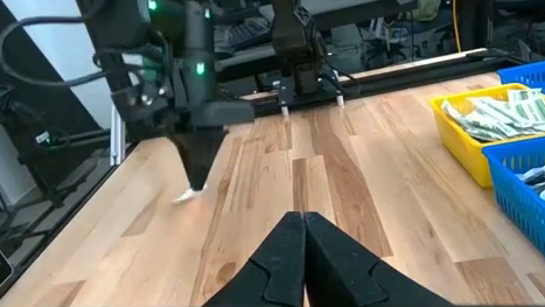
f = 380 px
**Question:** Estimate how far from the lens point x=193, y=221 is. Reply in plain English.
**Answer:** Approximately 451 millimeters.

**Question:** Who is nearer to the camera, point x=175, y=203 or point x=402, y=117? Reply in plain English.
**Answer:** The closer one is point x=175, y=203.

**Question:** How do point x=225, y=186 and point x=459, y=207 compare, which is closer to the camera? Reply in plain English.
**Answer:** Point x=459, y=207 sits closer.

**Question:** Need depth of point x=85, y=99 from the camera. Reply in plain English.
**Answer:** Roughly 3289 millimeters.

